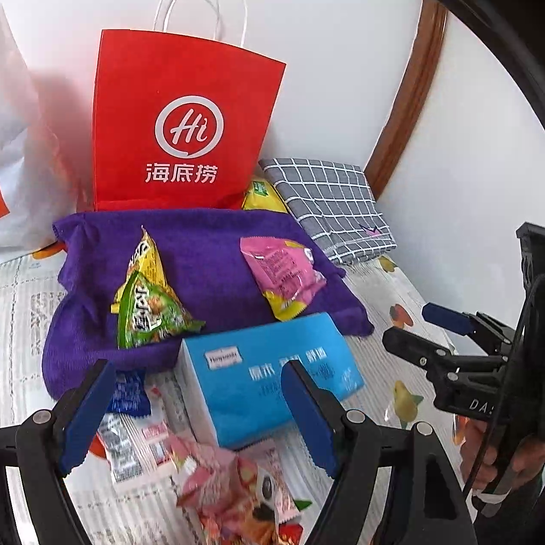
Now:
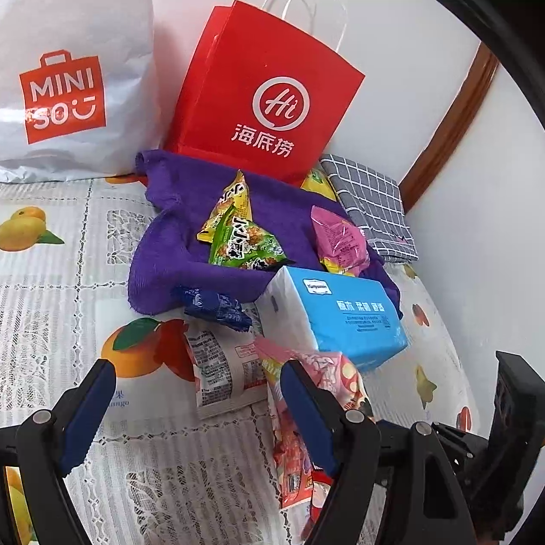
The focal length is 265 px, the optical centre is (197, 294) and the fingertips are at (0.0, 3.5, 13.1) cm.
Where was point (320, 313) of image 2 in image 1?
[225, 392]
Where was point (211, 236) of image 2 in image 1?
[119, 309]
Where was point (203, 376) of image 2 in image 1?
[114, 458]
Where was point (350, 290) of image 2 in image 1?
[272, 347]
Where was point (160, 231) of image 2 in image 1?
[63, 322]
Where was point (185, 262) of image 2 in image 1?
[84, 353]
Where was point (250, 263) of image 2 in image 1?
[160, 333]
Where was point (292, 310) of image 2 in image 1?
[194, 390]
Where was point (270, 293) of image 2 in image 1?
[180, 365]
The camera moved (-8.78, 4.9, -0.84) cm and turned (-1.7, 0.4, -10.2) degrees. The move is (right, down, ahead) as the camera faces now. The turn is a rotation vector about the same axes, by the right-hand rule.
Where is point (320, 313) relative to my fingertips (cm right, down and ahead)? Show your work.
Match in image 1: (225, 392)
Lens distortion: too large to triangulate
Depth ≈ 18.3 cm
Right of the camera ≈ 9.3 cm
Down from the camera ≈ 1.4 cm
From the fingertips = (right, down, depth) - fingertips = (9.3, 1.4, 18.3) - (0.0, 3.5, 13.1) = (9.3, -2.1, 5.2) cm
If I closed now, would that point be between the fingertips? no
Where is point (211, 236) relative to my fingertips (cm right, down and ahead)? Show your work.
Match in image 1: (119, 309)
Lens distortion: small
Without the rotation = (119, 309) rotated by (1.7, -0.4, 10.2) degrees = (116, 287)
Shift in x = 116 - 211 = -95 px
Pixels from centre = 116 - 197 = -81 px
Depth = (focal length · move right - pixels from centre · move ahead) / shift = (265 · (-8.78) - (-81) · (-0.84)) / (-95) = (-2326.7 - 68.04) / (-95) = -2394.74 / (-95) = 25.2 cm
Right of the camera = (x - centre x) · depth / focal length = (211 - 197) · 25.2 / 265 = 1.3 cm
Down from the camera = (y - centre y) · depth / focal length = (236 - 294) · 25.2 / 265 = -5.5 cm
From the fingertips = (right, down, depth) - fingertips = (1.3, -5.5, 25.2) - (0.0, 3.5, 13.1) = (1.3, -9.0, 12.1) cm
If I closed now, would that point be between the fingertips? no
